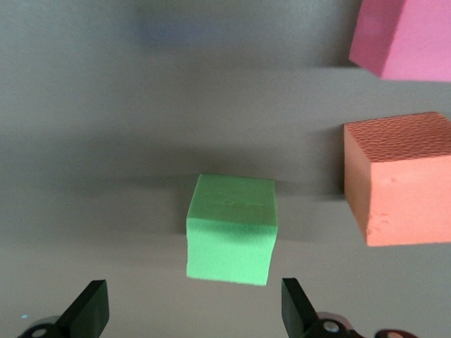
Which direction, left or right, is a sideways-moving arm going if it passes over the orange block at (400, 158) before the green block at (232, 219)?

Left.

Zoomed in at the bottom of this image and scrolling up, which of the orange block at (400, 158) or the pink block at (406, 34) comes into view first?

The orange block.

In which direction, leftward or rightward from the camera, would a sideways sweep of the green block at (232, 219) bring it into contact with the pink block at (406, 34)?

Rightward.

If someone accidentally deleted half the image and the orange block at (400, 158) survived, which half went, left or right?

Left.

